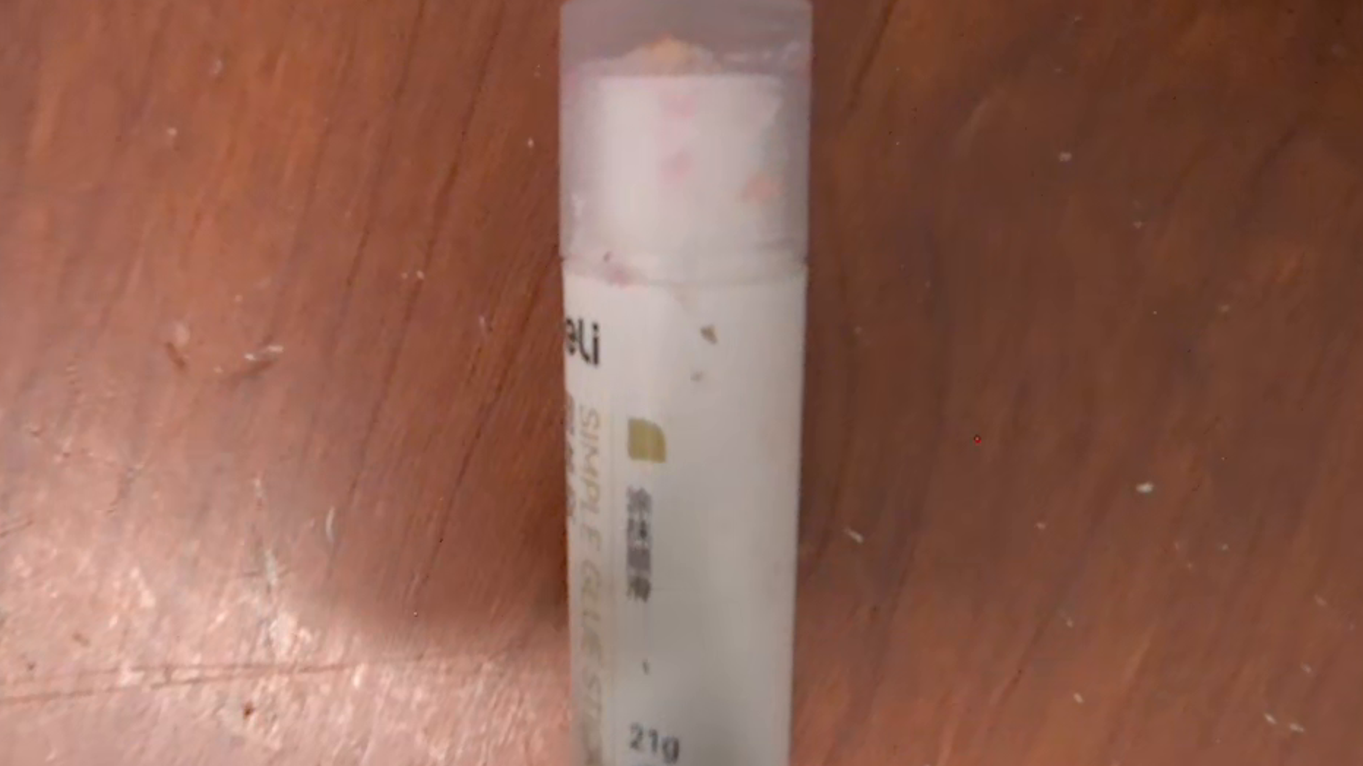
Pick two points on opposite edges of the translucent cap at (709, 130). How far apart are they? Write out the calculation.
True size ≈ 2.5 cm
Edges: (560, 130), (808, 130)
Size in the image = 808 − 560 = 248 px
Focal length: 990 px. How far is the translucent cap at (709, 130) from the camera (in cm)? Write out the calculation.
Depth = focal length × true size ÷ size in the image = 990 × 2.5 ÷ 248 = 10.0 cm
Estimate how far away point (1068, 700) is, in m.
0.133
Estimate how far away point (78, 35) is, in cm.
11.1
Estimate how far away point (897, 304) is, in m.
0.122
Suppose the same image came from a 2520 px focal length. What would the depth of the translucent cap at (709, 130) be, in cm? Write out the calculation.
Depth = focal length × true size ÷ size in the image = 2520 × 2.5 ÷ 248 = 25.4 cm
